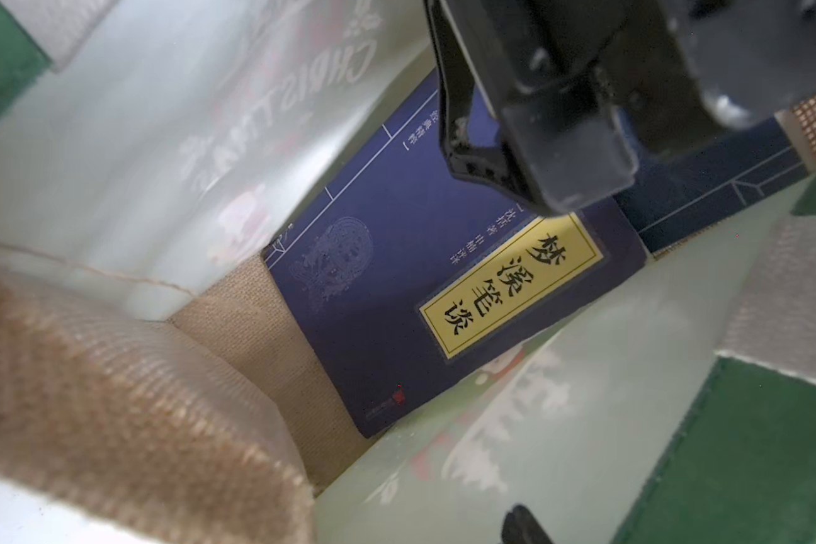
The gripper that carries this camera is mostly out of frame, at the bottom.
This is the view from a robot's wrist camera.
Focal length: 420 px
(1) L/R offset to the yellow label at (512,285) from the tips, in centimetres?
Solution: It's 6.0 cm to the right.
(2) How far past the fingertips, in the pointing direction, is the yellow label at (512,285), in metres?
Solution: Estimated 0.146 m.
